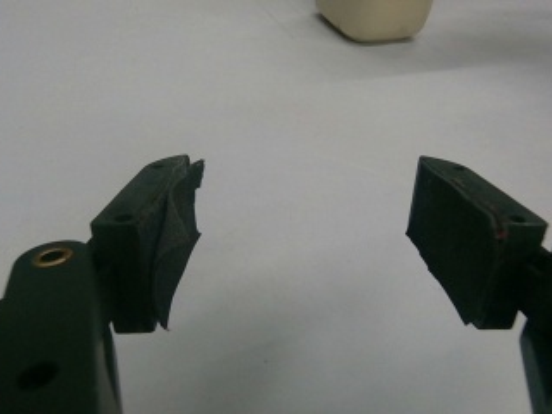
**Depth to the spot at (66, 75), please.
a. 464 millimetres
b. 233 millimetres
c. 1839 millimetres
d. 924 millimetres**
b. 233 millimetres

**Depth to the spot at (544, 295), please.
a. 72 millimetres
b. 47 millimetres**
a. 72 millimetres

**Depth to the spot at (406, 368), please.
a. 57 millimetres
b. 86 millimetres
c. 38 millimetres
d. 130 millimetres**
d. 130 millimetres

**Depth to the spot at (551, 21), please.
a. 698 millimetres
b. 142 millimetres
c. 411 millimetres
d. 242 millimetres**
c. 411 millimetres

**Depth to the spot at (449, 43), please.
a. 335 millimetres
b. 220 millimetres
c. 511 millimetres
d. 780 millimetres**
a. 335 millimetres

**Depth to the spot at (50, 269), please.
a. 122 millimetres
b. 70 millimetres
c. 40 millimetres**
b. 70 millimetres

